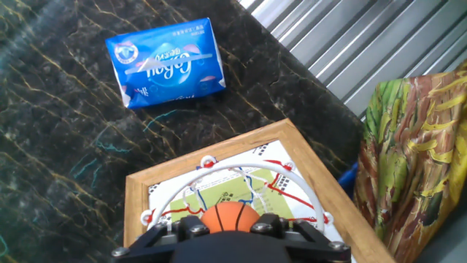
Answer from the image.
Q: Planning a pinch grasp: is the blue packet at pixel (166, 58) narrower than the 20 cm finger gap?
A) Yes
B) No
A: A
